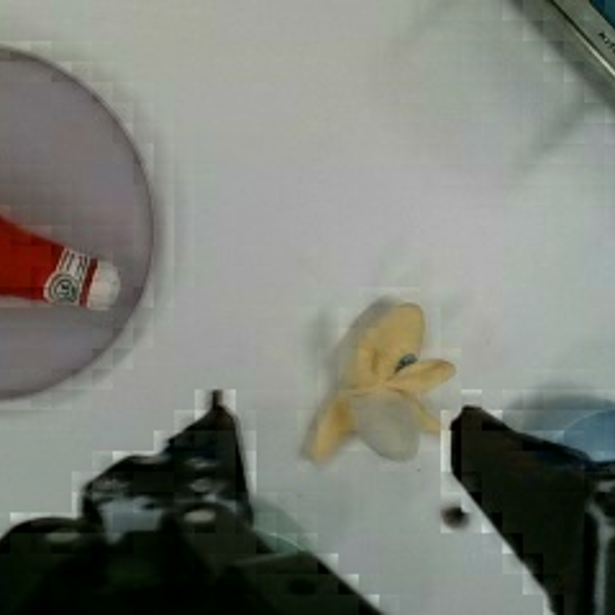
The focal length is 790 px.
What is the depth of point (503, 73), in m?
0.577
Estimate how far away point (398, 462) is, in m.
0.569
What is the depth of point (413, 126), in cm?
56.9
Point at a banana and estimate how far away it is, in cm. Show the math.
Location: (380, 390)
Opposite edges: (347, 373), (439, 425)
Size in pixels = √((439 - 347)² + (425 - 373)²) = 106 px
Real size ≈ 7.6 cm
Distance from the camera = focal length · real size / size in pixels = 790 · 7.6 / 106 = 56.6 cm
